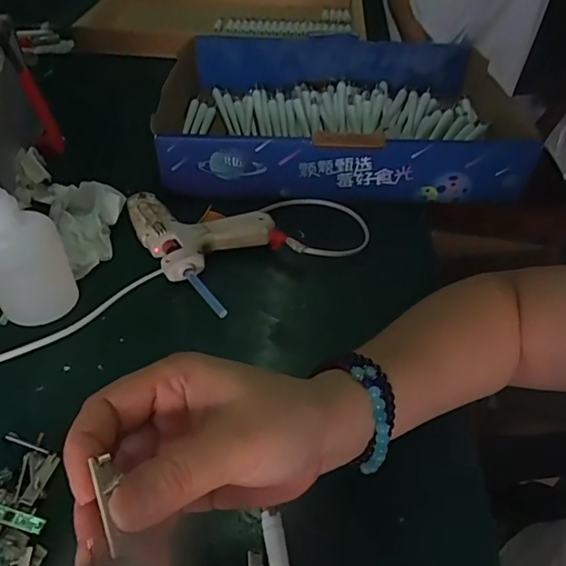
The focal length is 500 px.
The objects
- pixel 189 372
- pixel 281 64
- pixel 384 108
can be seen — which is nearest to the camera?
pixel 189 372

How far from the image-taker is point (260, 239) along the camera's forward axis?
0.462m

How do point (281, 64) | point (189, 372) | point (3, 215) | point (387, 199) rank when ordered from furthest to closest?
point (281, 64) > point (387, 199) > point (3, 215) > point (189, 372)

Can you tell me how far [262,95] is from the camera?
658 mm

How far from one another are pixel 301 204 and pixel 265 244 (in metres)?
0.086

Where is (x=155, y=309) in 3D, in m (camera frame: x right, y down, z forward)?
(-0.105, 0.022, 0.410)

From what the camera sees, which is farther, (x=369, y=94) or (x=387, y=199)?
(x=369, y=94)

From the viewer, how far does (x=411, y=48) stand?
68.3cm

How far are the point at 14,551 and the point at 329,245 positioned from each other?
329 millimetres

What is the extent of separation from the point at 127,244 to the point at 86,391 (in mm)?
158

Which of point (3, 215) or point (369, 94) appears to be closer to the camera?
point (3, 215)

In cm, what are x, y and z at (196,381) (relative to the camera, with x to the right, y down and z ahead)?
(-3.5, 4.0, 20.6)

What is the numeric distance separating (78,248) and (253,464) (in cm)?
32.8

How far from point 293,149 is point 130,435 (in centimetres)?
35.2

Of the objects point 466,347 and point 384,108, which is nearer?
point 466,347

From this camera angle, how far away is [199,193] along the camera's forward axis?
1.741ft

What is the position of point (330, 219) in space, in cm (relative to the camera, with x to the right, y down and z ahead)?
(4.9, -6.6, 51.8)

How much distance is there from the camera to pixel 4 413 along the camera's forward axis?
34.1 cm

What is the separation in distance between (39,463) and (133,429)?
15.9 cm

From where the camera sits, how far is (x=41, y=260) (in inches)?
14.59

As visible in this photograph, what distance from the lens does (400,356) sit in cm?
27.7

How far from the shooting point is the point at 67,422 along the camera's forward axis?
33.7 centimetres

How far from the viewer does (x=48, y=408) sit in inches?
13.62
